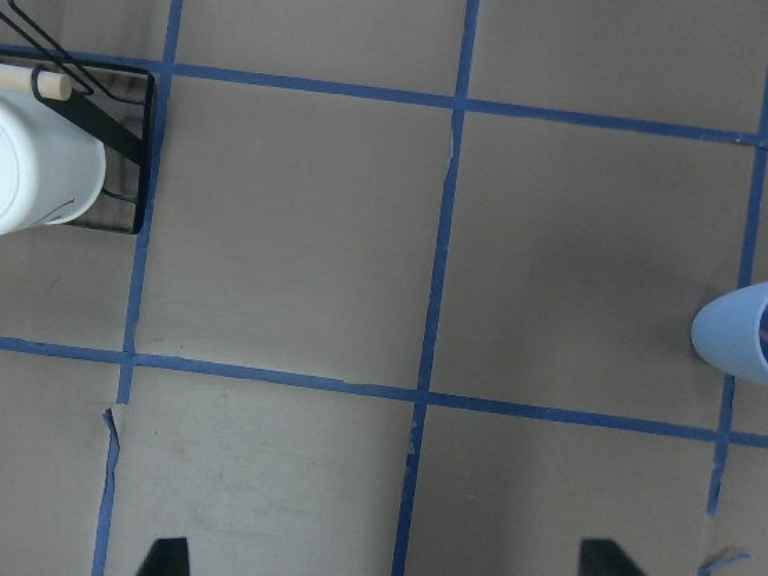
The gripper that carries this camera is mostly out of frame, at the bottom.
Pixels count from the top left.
the cup seen at <734, 334> side-to-side offset from the jaws: 261 millimeters to the right
